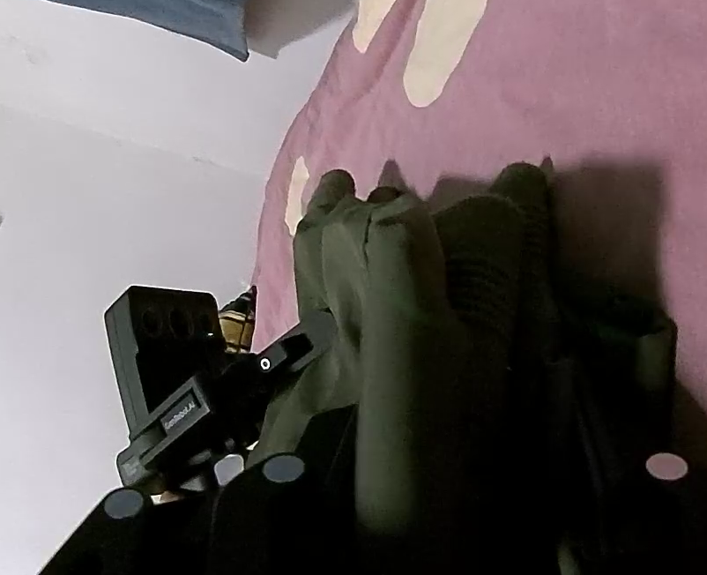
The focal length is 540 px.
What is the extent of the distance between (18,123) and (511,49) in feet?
5.209

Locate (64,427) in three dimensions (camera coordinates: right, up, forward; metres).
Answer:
(-0.747, -0.359, 1.210)

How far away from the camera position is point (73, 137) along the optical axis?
135.0 centimetres

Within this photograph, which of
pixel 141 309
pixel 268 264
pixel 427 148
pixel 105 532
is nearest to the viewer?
pixel 105 532

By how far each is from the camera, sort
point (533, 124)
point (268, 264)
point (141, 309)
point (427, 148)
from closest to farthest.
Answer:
point (533, 124) → point (427, 148) → point (141, 309) → point (268, 264)

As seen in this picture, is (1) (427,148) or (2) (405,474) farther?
(1) (427,148)

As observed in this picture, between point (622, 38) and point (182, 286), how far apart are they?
4.499 ft

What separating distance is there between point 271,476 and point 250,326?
3.064 feet

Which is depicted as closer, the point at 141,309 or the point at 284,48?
the point at 141,309

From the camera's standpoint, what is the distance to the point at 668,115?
3.45 inches

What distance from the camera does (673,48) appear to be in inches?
3.40

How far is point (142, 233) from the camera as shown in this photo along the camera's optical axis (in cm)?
136.7

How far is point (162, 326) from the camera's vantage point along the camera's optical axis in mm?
321

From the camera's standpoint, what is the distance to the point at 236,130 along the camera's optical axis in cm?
123.9

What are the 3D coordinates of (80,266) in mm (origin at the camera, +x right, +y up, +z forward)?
(-723, 36, 1301)

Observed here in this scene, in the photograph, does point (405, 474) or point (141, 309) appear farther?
point (141, 309)

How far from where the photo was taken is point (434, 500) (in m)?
0.086

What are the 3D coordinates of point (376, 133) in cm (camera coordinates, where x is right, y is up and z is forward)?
(1.3, 9.4, 32.8)

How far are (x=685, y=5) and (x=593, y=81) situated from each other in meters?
0.033

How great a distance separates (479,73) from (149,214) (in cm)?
134.1

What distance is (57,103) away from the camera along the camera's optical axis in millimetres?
1258

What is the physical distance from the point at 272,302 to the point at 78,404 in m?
0.823

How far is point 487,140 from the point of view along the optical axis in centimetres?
17.2
